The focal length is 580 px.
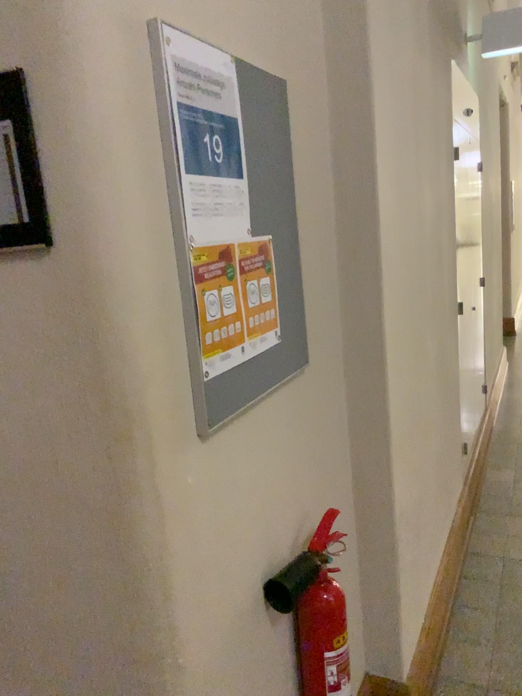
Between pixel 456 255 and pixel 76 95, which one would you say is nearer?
pixel 76 95

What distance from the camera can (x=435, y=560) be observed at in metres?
2.18

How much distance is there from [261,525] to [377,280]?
71 centimetres

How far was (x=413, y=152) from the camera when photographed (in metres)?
1.97

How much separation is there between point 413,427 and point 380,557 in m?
0.51

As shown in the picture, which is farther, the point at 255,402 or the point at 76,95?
the point at 255,402

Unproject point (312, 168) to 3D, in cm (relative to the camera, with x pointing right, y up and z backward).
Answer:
(12, 40, -134)

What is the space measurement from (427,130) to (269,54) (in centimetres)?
120

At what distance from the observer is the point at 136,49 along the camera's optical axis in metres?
0.77

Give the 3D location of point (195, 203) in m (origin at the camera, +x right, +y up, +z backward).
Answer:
(-0.10, 0.21, -0.87)

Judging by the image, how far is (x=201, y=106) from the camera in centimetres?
89

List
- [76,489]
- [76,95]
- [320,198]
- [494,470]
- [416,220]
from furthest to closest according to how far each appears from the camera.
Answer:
[494,470]
[416,220]
[320,198]
[76,489]
[76,95]

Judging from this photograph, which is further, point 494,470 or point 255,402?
point 494,470

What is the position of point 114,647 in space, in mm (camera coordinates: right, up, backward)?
(-215, -452, -850)

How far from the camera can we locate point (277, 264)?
114cm

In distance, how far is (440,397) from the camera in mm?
2203

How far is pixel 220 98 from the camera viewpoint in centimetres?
94

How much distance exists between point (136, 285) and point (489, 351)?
323 cm

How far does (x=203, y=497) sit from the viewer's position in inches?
36.6

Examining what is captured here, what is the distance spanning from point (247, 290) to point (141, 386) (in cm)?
31

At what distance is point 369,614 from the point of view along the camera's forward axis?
5.49ft

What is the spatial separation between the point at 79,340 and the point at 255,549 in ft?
1.88

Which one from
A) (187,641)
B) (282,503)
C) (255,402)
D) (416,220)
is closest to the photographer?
(187,641)
